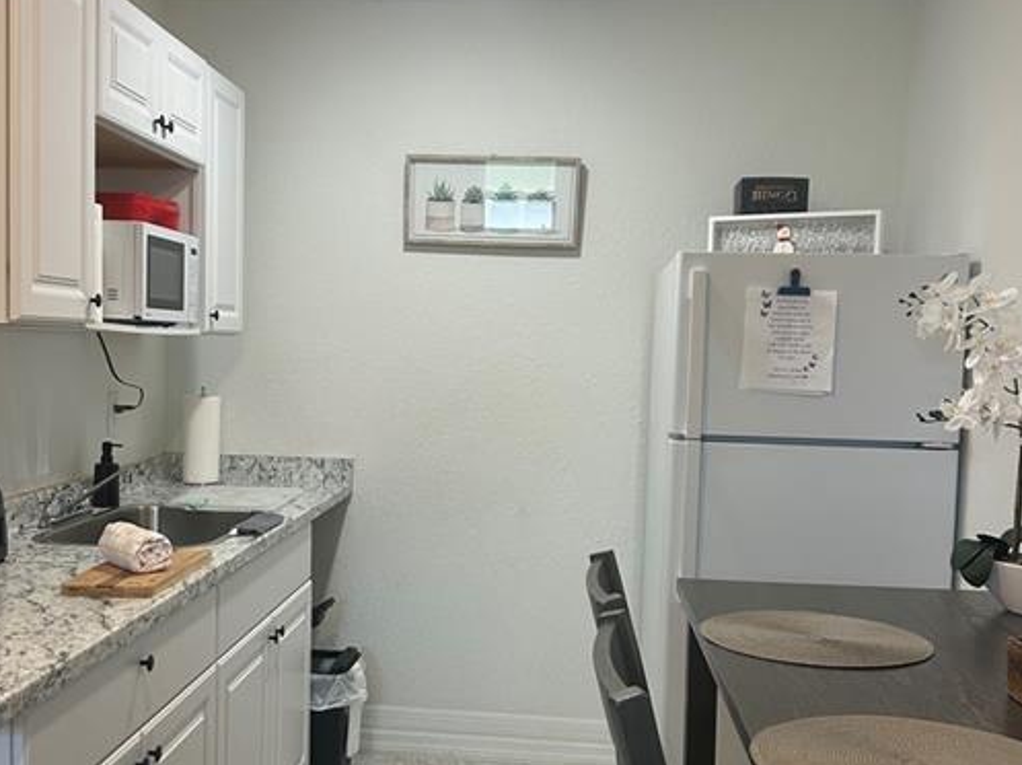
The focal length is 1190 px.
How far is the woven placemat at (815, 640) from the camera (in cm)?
203.6
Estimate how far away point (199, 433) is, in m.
3.889
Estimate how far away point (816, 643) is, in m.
2.033
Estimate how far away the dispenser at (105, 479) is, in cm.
342.0
